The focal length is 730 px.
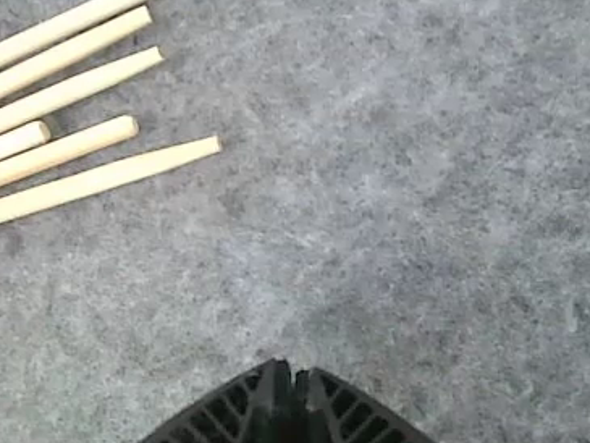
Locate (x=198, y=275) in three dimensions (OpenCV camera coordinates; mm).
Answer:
(-23, 13, 175)

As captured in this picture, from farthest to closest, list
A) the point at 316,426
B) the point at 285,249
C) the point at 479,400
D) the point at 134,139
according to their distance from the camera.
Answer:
1. the point at 134,139
2. the point at 285,249
3. the point at 479,400
4. the point at 316,426

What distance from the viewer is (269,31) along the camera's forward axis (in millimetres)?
194

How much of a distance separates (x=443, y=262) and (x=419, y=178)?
0.021 metres

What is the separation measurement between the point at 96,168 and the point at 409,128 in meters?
0.079

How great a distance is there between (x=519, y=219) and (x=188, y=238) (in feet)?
0.257

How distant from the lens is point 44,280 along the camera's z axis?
0.184m

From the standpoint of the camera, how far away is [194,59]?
0.197 m

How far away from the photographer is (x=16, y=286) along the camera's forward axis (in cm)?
18.6

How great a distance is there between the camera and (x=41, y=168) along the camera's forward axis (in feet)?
0.624

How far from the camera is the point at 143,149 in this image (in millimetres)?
191

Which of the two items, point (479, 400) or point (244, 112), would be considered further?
point (244, 112)

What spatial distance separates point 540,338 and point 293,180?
0.069 metres

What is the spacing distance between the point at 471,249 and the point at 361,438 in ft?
0.218

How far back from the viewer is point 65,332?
0.584 feet

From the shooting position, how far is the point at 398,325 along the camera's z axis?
0.159 meters

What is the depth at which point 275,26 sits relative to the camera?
0.195 meters

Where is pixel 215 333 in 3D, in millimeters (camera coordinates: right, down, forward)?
(-18, 26, 168)

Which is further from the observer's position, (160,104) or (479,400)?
(160,104)

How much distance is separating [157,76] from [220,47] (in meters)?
0.018

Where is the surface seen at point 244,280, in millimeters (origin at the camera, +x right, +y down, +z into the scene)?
(-12, 14, 171)

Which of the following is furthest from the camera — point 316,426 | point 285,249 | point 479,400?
point 285,249

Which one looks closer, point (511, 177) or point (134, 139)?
point (511, 177)
